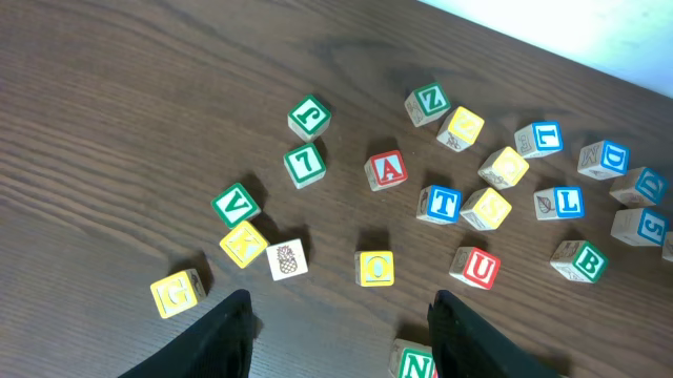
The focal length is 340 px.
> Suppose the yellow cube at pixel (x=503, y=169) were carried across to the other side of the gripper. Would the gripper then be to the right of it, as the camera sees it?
yes
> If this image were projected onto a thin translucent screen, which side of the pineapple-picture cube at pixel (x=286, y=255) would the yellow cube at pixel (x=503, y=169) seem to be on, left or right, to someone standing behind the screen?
left
